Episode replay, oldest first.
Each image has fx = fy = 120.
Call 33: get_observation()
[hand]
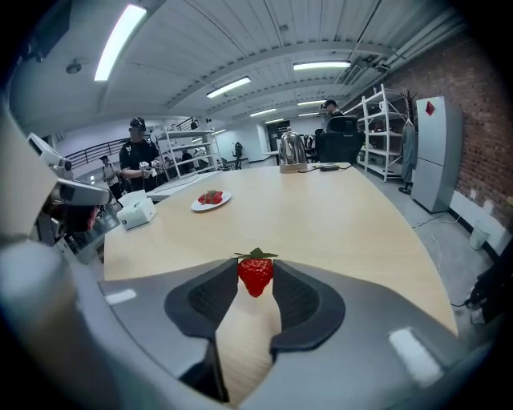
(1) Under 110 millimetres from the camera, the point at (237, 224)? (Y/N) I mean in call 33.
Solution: N
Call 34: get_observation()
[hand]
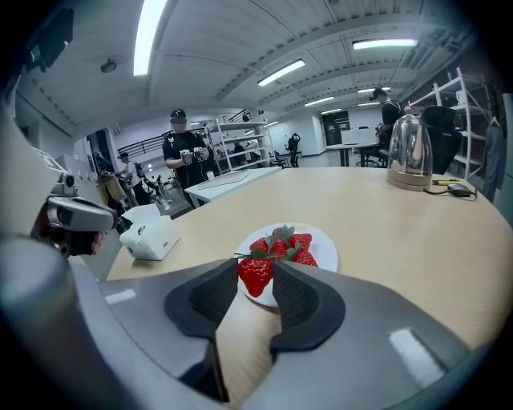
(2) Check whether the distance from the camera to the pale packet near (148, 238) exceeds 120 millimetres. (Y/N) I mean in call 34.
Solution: Y
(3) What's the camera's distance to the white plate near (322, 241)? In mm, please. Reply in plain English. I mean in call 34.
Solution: It's roughly 164 millimetres from the lens.
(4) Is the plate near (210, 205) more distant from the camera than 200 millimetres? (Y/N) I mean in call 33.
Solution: Y
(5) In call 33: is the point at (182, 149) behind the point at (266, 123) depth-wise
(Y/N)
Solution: N
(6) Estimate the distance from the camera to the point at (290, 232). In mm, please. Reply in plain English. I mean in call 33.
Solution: Its depth is about 215 millimetres.
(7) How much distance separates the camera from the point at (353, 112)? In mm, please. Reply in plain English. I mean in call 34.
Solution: Around 3755 millimetres.
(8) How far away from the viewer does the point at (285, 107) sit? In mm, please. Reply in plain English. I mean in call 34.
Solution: 4600 millimetres from the camera.
